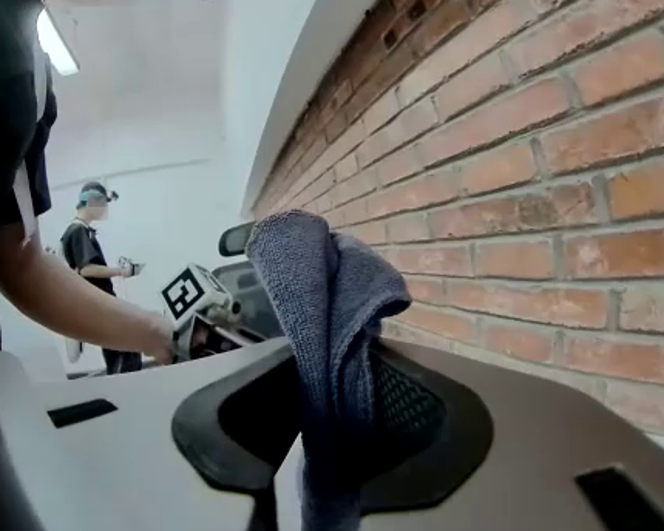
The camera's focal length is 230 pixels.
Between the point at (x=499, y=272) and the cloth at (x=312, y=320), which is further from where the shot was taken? point at (x=499, y=272)
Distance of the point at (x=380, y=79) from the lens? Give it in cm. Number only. 35.4
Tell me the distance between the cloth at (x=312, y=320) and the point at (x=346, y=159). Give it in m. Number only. 0.544
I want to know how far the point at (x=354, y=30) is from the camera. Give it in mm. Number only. 318
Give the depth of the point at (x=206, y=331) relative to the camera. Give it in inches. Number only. 10.2
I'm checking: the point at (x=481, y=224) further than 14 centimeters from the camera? Yes
